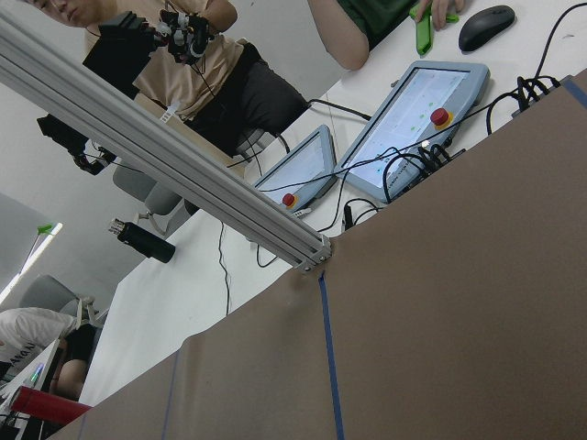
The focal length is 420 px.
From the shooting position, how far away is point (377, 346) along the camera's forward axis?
19.89 inches

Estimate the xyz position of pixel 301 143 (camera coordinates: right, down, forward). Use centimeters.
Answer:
(1.7, -19.6, 110.6)

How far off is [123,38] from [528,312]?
1.05 metres

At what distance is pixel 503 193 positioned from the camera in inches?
19.13

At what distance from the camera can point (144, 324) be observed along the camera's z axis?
4.404 ft

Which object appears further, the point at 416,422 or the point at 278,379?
the point at 278,379

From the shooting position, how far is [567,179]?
437mm

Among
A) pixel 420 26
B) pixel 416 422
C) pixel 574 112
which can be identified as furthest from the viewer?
pixel 420 26

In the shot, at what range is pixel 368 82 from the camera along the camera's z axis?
3.520ft

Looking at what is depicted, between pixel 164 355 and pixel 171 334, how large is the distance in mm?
59

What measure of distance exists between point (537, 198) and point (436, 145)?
0.732 feet

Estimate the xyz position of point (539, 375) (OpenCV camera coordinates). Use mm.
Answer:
(211, 135, 363)

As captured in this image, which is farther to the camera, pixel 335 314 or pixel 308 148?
pixel 308 148

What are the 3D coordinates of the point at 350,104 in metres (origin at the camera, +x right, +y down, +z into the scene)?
(0.143, -0.290, 1.080)

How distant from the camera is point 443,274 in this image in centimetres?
48.8

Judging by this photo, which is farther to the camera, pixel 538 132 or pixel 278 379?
pixel 278 379

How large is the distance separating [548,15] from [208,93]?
1159 mm

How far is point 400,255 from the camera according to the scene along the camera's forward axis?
0.55 m

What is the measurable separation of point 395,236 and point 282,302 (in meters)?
0.22

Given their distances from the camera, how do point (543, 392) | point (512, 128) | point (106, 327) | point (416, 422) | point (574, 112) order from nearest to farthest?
point (543, 392) → point (416, 422) → point (574, 112) → point (512, 128) → point (106, 327)

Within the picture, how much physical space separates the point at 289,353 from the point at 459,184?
0.33 metres

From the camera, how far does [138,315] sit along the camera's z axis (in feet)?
4.63

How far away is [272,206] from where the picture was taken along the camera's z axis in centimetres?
59.4
